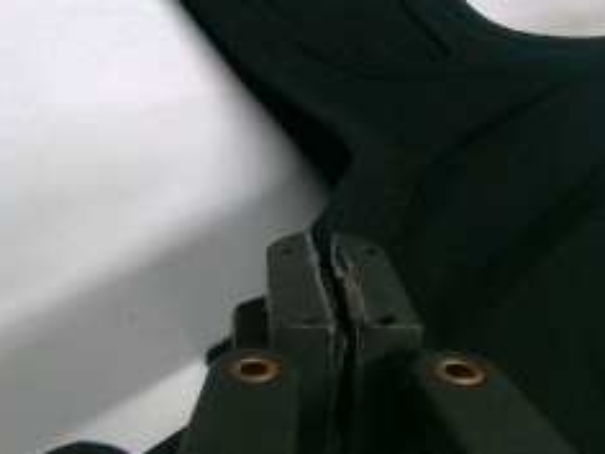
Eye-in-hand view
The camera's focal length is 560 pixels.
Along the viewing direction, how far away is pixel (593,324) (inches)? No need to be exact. About 10 inches.
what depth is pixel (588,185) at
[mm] About 321 millimeters.
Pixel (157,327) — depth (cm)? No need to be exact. About 16 centimeters.
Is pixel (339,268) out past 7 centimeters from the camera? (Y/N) Y.
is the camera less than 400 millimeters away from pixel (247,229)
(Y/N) Y.
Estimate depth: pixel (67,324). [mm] About 152 millimeters.
